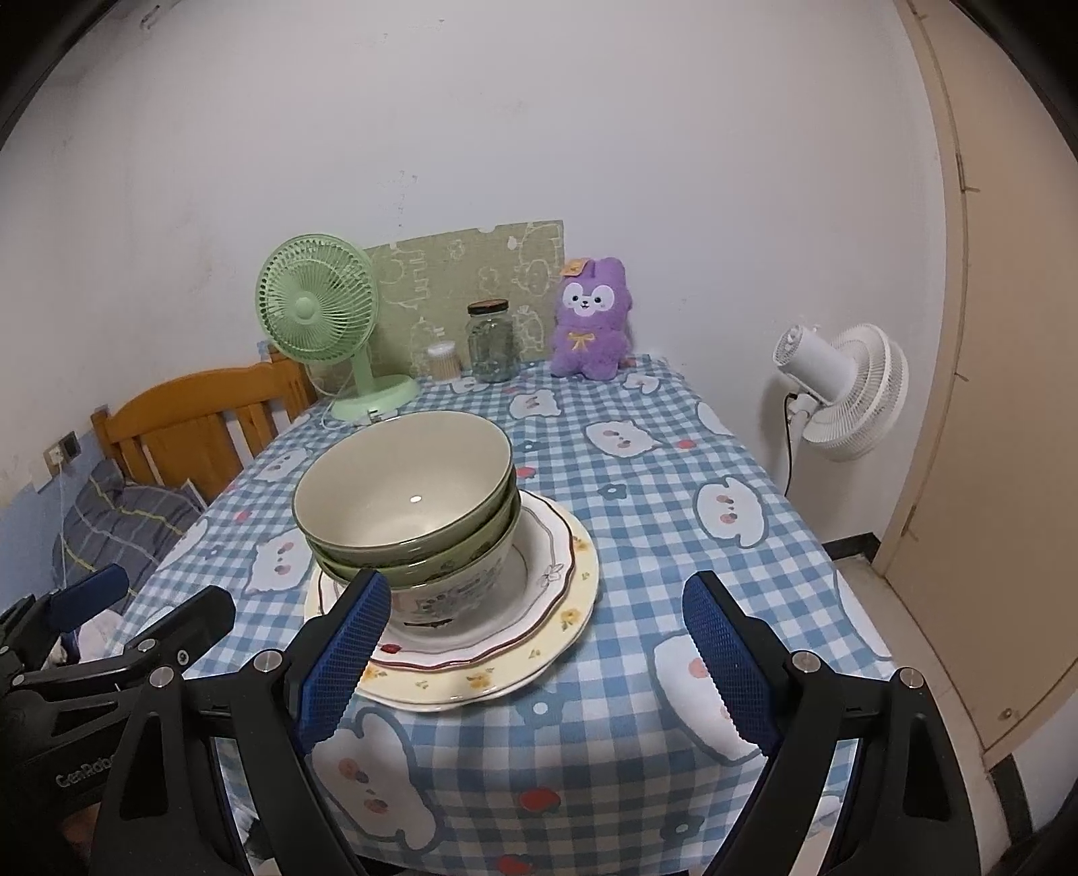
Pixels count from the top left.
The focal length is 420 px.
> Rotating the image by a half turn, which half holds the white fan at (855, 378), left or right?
left
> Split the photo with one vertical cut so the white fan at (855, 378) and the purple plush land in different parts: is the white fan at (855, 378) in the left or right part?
right
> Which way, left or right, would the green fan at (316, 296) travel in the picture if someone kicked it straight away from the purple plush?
left
